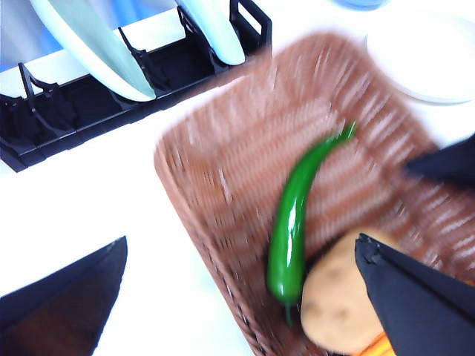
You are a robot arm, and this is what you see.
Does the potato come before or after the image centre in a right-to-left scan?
Before.
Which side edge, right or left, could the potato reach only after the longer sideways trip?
Left.
